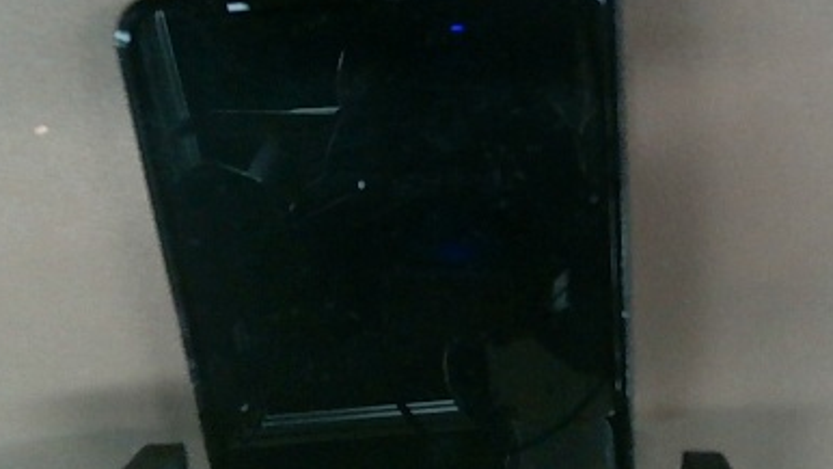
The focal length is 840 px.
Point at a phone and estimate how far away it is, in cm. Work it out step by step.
Location: (385, 152)
Edge pixels: (184, 330), (624, 317)
Span in the image = √((624 - 184)² + (330 - 317)²) = 440 px
True span ≈ 6.7 cm
Distance = focal length × true span / span in the image = 840 × 6.7 / 440 = 12.8 cm
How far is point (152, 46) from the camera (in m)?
0.112
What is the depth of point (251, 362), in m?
0.128
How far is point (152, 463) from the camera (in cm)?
13.9
